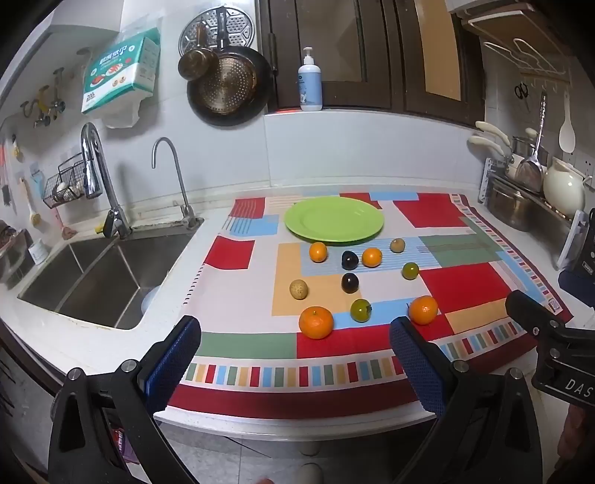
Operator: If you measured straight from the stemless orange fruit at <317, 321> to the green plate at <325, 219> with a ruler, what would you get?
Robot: About 30.4cm.
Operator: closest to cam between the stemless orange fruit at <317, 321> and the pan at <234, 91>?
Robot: Looks like the stemless orange fruit.
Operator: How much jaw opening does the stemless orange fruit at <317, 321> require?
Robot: It's about 4.0cm across.
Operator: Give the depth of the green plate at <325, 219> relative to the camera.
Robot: About 50.8cm.
